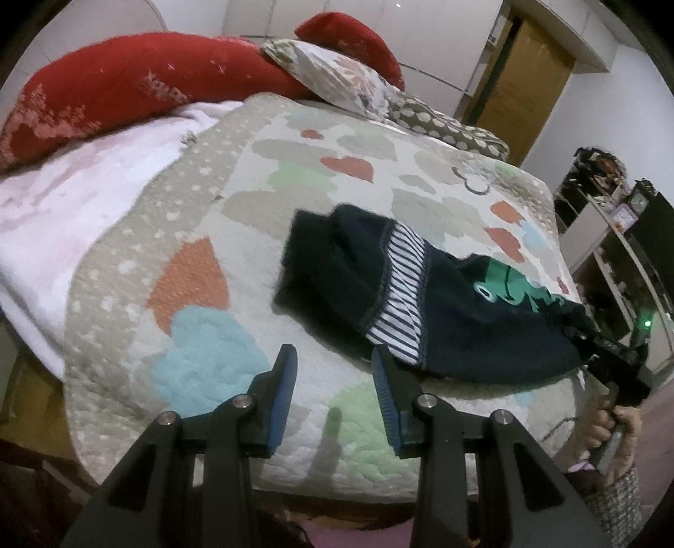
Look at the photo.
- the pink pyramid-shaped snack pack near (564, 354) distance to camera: No pink pyramid-shaped snack pack in this image.
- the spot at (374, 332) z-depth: 18 cm.
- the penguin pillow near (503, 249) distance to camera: Not in this picture.
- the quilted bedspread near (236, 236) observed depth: 24 cm.
